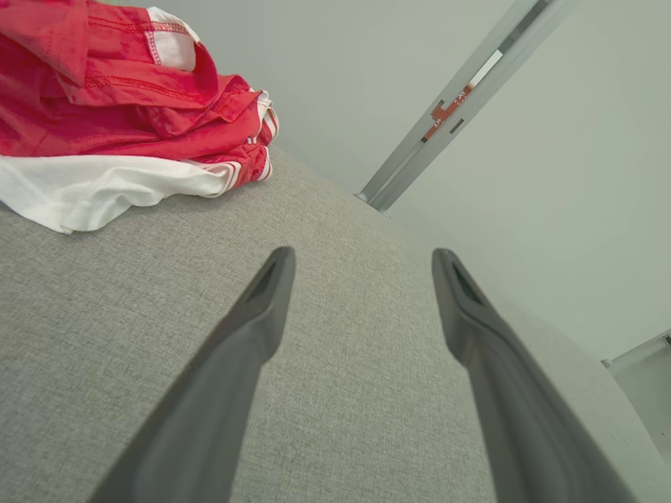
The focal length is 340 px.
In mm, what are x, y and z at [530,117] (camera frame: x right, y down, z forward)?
(388, -266, 643)

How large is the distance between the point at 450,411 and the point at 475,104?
0.58 m

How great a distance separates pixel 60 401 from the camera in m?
0.15

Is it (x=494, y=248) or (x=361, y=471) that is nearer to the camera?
(x=361, y=471)

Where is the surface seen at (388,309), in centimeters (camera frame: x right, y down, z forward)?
(5.0, 5.4, 31.9)

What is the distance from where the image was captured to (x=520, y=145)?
2.222 ft

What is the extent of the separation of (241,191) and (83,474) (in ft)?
0.74

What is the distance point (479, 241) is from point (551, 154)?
25.0 centimetres

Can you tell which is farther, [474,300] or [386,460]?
[386,460]

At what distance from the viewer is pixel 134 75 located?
0.22m

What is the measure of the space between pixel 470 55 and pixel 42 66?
64.0cm

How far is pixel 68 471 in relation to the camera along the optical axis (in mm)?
143

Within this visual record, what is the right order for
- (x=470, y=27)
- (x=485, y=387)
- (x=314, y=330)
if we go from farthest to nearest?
(x=470, y=27), (x=314, y=330), (x=485, y=387)

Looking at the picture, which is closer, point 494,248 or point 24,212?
point 24,212

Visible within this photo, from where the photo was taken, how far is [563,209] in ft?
2.47

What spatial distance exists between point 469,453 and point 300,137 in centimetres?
63.4

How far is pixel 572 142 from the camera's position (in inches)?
26.06

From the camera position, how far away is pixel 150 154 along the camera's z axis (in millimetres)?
239

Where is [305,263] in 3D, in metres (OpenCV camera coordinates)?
(-0.025, 0.010, 0.298)

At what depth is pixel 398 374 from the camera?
0.27 m

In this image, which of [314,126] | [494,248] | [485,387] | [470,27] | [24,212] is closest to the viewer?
[485,387]

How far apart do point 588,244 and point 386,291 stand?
742 mm

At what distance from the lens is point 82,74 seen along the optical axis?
0.18 m
